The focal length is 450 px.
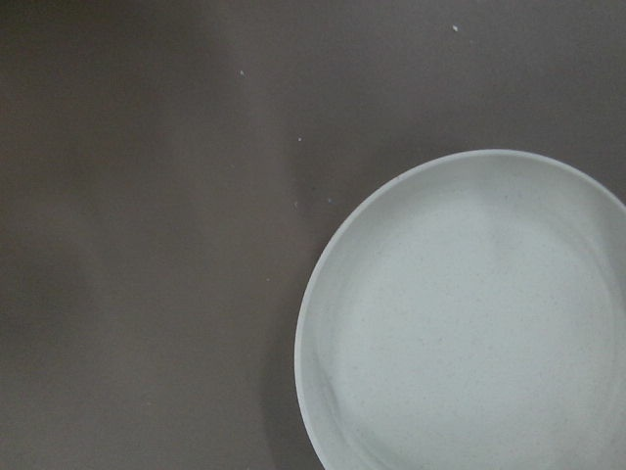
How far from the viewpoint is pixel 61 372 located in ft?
0.731

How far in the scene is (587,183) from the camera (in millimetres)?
229

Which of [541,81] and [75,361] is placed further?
[541,81]

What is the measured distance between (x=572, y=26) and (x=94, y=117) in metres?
0.265

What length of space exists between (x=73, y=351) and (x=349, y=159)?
169 mm

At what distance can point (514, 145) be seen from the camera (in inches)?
9.98

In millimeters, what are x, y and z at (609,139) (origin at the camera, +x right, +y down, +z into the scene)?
(171, -57, 261)

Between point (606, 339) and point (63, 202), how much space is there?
29.8 cm

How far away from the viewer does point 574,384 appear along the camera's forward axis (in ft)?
0.822

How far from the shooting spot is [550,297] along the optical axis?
0.251 m

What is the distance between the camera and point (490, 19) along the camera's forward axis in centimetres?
25.2

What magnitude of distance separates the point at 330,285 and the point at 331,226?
0.034 meters

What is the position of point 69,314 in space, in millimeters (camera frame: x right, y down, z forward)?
(-120, 38, 223)

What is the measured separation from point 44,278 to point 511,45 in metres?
0.275

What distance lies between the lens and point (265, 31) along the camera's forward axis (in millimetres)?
236

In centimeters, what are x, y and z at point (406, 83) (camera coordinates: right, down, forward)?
(5.0, -8.3, 24.5)

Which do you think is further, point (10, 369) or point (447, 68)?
point (447, 68)

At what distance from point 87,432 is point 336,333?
13.3cm

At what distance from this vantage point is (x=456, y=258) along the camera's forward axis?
245 mm

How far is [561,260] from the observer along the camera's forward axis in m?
0.251
